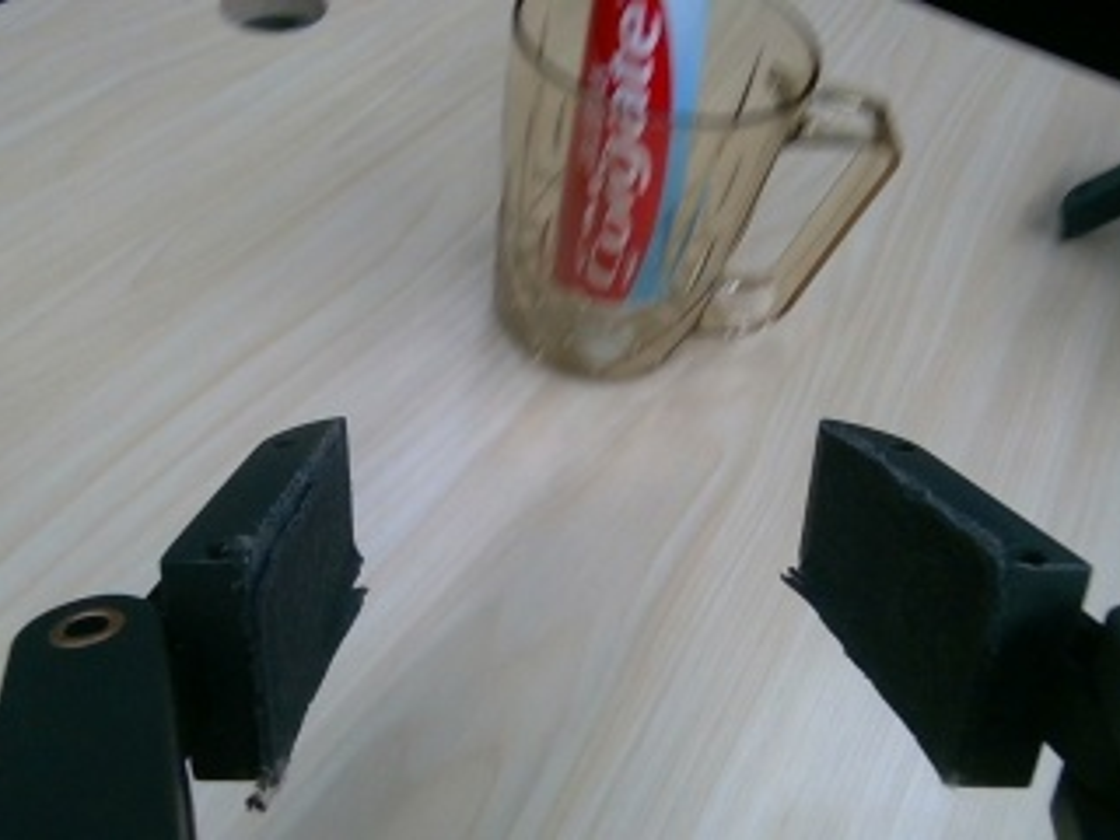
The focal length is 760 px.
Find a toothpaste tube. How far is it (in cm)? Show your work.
Location: (645, 36)
Opposite edges: (575, 139), (689, 157)
Size in pixels = √((689 − 575)² + (157 − 139)²) = 115 px
Real size ≈ 2.8 cm
Depth = focal length × real size ÷ size in pixels = 760 × 2.8 ÷ 115 = 18.5 cm
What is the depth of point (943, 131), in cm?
35.4
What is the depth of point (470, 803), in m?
0.18
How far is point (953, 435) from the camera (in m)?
0.26
